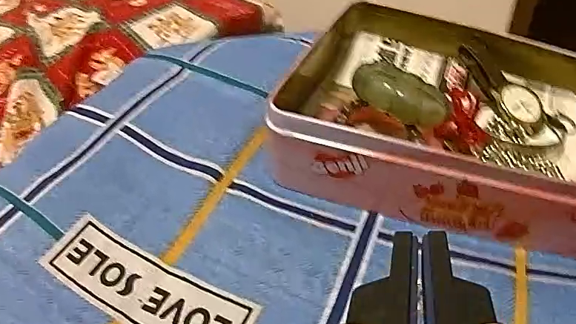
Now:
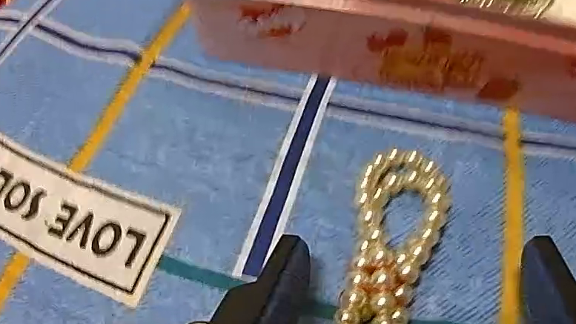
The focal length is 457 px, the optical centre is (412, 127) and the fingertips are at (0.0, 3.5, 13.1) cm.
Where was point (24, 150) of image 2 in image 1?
[118, 237]
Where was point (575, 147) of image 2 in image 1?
[570, 276]
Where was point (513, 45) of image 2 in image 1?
[526, 198]
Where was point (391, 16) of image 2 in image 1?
[433, 171]
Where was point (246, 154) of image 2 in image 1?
[314, 270]
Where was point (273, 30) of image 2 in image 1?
[339, 172]
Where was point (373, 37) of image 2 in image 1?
[419, 186]
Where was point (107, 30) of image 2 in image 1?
[189, 144]
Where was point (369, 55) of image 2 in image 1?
[414, 199]
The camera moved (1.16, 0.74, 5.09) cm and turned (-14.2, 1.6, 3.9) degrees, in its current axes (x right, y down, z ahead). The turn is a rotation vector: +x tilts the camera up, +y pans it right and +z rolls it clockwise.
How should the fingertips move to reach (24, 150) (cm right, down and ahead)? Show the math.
Same point in image 1: (118, 237)
Lens distortion: too large to triangulate
Estimated depth ≈ 13.0 cm
Right of the camera ≈ -15.2 cm
Down from the camera ≈ 0.9 cm
Offset = (right, down, depth) - fingertips = (-15.2, 0.9, 13.0) - (0.0, 3.5, 13.1) = (-15.2, -2.6, -0.1) cm
Is that point where the fingertips would close? no
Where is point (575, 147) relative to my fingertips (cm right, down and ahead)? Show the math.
Same point in image 1: (570, 276)
Lens distortion: too large to triangulate
Estimated depth ≈ 18.0 cm
Right of the camera ≈ 6.7 cm
Down from the camera ≈ 0.8 cm
Offset = (right, down, depth) - fingertips = (6.7, 0.8, 18.0) - (0.0, 3.5, 13.1) = (6.7, -2.7, 4.9) cm
Is that point where the fingertips would close? no
